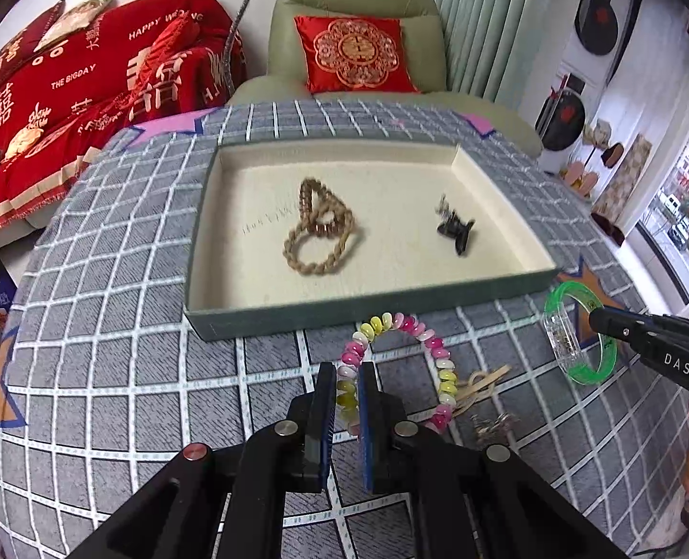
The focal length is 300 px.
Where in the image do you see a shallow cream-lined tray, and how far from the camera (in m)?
(359, 306), 0.173 m

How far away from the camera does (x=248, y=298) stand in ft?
0.64

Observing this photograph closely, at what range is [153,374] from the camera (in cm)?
15.1

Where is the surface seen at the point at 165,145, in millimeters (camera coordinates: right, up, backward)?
(-254, 195, -334)

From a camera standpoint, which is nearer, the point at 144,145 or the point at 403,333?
the point at 403,333

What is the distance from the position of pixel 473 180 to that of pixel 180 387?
352 mm

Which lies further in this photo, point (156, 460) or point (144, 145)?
point (144, 145)

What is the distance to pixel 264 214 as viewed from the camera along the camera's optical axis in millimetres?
247

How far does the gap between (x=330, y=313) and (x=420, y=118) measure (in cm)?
45.1

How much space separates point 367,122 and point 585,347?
0.42 meters

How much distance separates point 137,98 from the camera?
0.59 m

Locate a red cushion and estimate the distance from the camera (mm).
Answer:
(357, 54), 816 mm

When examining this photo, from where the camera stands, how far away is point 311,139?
0.954ft

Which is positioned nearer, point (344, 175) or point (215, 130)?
point (344, 175)

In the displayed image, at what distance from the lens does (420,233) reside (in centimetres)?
25.3

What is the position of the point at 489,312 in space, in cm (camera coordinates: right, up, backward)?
(11.3, -2.5, -21.0)

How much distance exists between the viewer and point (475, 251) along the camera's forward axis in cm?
25.0

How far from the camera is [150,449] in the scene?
123 mm

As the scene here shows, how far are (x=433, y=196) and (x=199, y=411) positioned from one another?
0.938 ft

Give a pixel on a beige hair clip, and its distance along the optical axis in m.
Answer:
(481,382), 0.171 m
